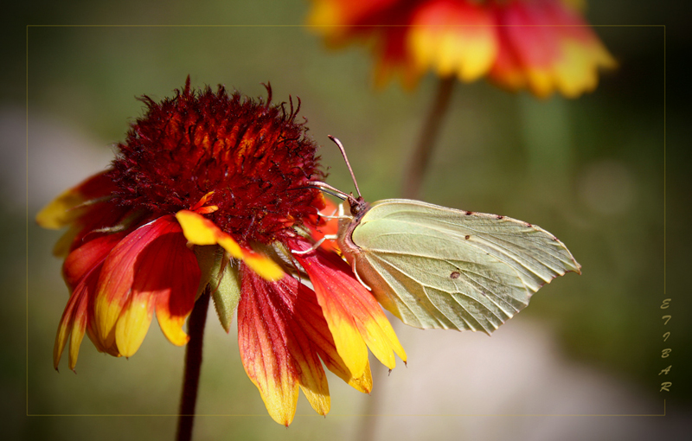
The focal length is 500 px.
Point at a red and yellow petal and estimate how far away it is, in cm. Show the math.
Position in the image: (288, 346)
Endpoints: (243, 265), (323, 413)
Size in the image = √((323 − 243)² + (413 − 265)²) = 168 px
Physical size ≈ 1.9 cm
Distance = focal length × physical size ÷ size in the image = 500 × 1.9 ÷ 168 = 5.7 cm
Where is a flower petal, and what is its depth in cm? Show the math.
Position in the image: (265, 349)
Endpoints: (241, 266), (286, 425)
Size in the image = √((286 − 241)² + (425 − 266)²) = 165 px
Physical size ≈ 1.8 cm
Distance = focal length × physical size ÷ size in the image = 500 × 1.8 ÷ 165 = 5.5 cm
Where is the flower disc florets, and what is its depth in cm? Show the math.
Position in the image: (221, 162)
Endpoints: (118, 144), (321, 177)
Size in the image = √((321 − 118)² + (177 − 144)²) = 206 px
Physical size ≈ 2.4 cm
Distance = focal length × physical size ÷ size in the image = 500 × 2.4 ÷ 206 = 5.8 cm
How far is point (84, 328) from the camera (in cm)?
5.0
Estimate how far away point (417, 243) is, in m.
0.07
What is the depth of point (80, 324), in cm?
5.0
